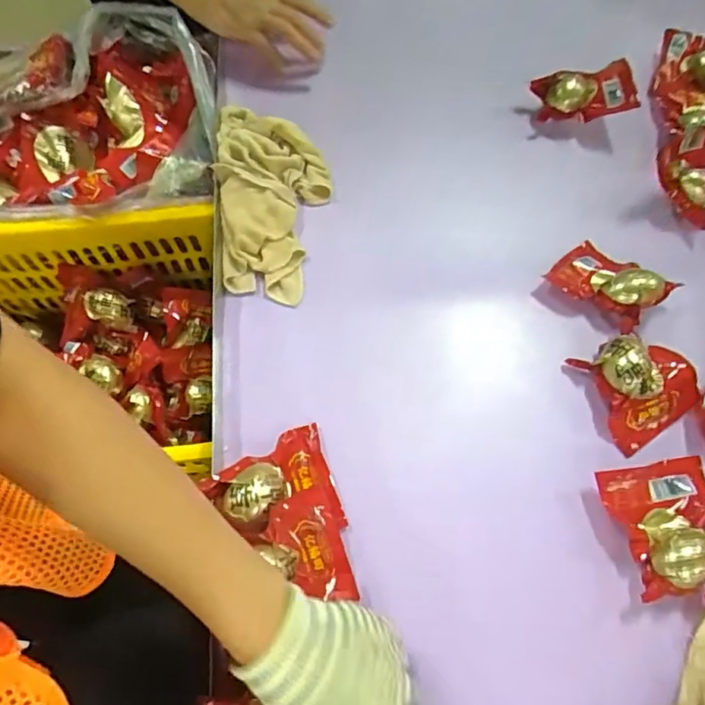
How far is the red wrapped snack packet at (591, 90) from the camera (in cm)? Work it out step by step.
Opposite edges: (535, 118), (638, 95)
Physical span: about 12.4 cm
Span in pixels = sqrt((638 - 535)^2 + (118 - 95)^2) = 106 px
Focal length: about 550 px
Distance from the camera = focal length * physical span / span in pixels = 550 * 12.4 / 106 = 64.3 cm
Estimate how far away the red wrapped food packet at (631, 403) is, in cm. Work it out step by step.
Opposite edges: (610, 339), (665, 429)
Physical span: about 9.8 cm
Span in pixels = sqrt((665 - 610)^2 + (429 - 339)^2) = 105 px
Distance from the camera = focal length * physical span / span in pixels = 550 * 9.8 / 105 = 51.3 cm
